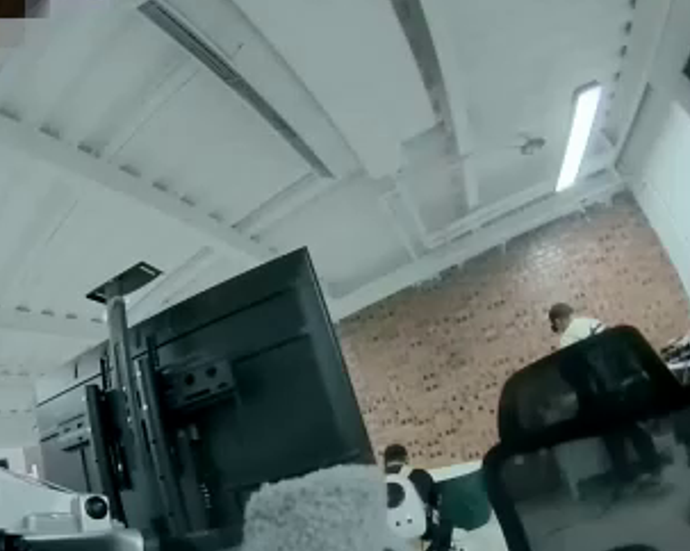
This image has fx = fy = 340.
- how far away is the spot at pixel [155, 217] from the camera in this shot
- approx. 199.9 centimeters
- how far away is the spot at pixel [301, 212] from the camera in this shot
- approx. 282.6 centimeters
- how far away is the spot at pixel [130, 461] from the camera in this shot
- approx. 71.4 centimeters
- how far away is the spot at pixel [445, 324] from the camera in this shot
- approx. 353.5 centimeters
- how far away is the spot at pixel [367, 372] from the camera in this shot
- approx. 364.3 centimeters
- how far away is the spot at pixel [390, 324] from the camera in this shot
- approx. 373.4 centimeters
